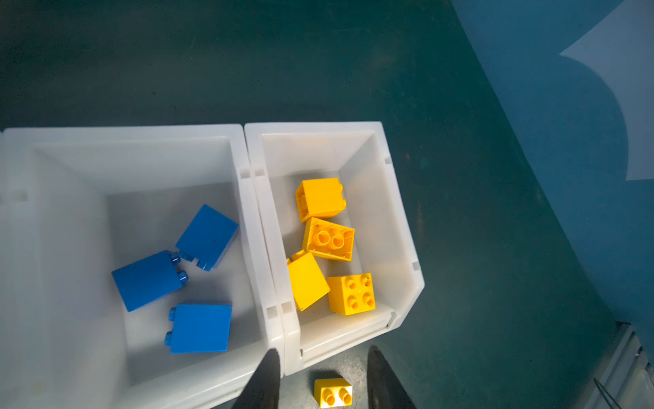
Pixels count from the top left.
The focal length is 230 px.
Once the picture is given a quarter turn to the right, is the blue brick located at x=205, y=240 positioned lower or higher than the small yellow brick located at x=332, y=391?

higher

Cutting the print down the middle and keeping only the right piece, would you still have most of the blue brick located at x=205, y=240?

no

